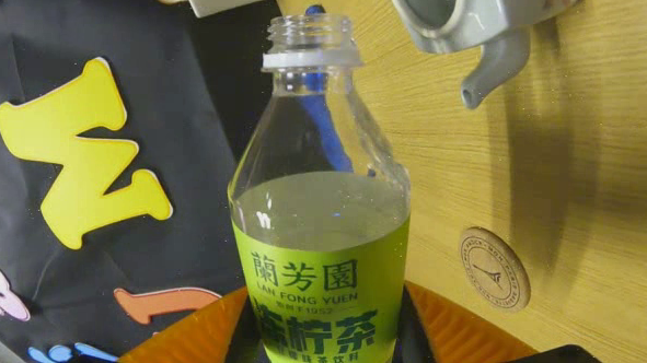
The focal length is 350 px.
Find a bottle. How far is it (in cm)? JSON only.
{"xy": [320, 185], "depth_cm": 8.5}
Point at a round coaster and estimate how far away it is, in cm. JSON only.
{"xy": [495, 261], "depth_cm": 23.3}
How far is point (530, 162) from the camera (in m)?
0.166
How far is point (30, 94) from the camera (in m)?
0.479
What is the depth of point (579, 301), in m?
0.145
